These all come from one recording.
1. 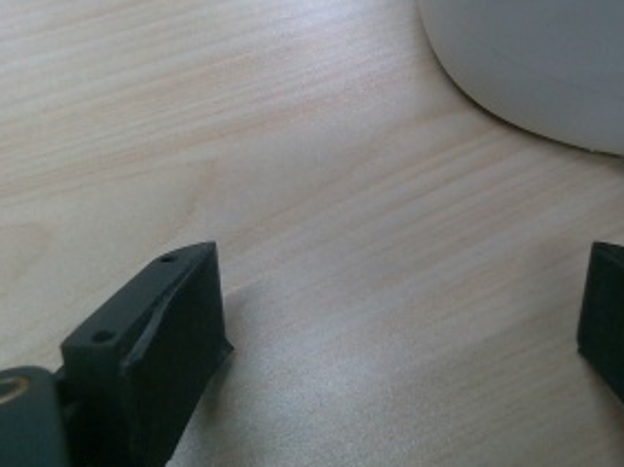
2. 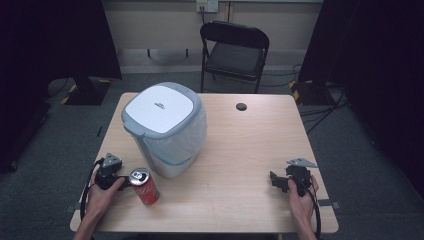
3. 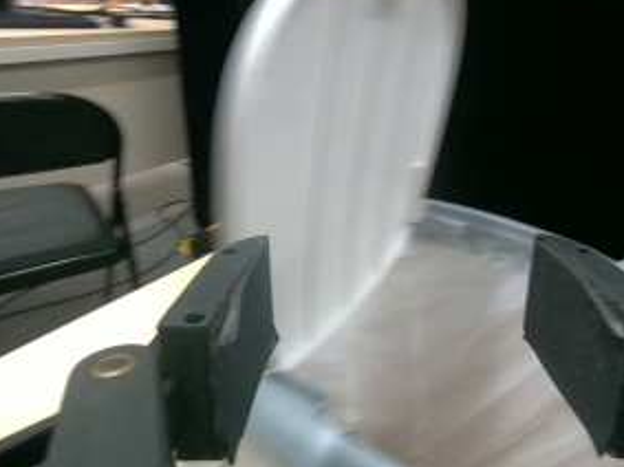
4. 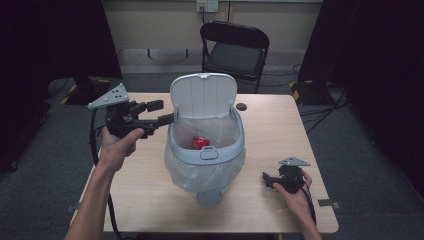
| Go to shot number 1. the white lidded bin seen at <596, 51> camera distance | 4 in |
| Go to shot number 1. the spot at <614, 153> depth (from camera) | 5 in |
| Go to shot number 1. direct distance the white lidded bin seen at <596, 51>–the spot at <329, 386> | 4 in |
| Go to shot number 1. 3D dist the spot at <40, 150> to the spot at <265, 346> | 3 in |
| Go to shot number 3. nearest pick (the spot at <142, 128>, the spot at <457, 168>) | the spot at <457, 168> |
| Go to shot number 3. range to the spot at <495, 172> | 41 in |
